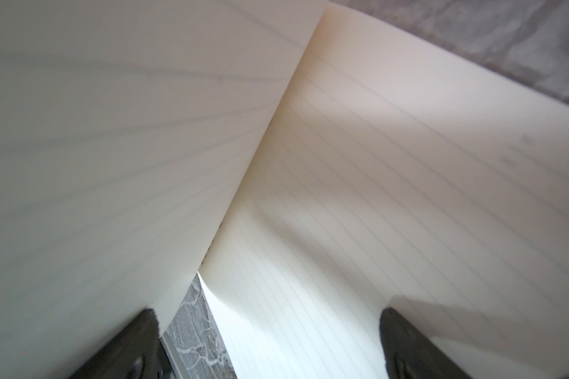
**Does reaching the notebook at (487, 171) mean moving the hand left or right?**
right

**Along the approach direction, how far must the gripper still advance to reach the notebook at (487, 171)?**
around 0.3 in

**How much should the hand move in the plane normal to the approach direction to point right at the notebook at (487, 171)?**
2.7 in to the right, 2.3 in up

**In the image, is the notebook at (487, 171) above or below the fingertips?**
above

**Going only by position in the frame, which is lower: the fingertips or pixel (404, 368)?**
pixel (404, 368)

